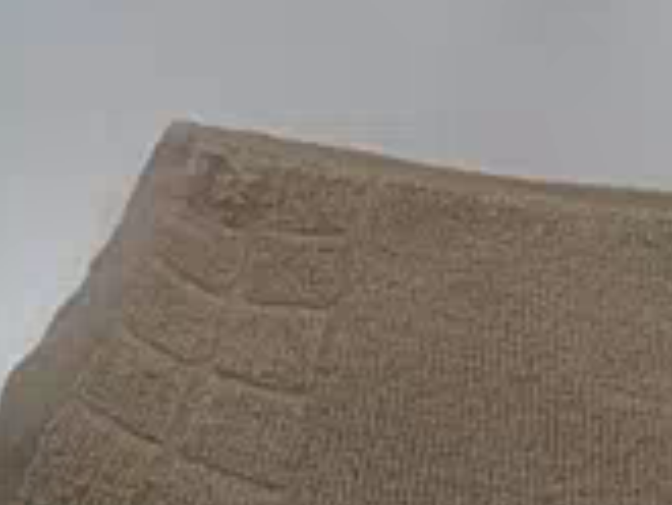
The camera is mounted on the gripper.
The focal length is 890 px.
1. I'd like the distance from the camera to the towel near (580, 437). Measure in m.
0.220 m.
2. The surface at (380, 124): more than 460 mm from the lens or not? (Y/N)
N.
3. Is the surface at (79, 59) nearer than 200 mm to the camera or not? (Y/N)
N.
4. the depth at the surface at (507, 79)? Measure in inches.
13.6 in.
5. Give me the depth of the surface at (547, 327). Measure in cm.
24.7 cm.
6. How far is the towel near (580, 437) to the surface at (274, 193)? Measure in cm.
12.5 cm.
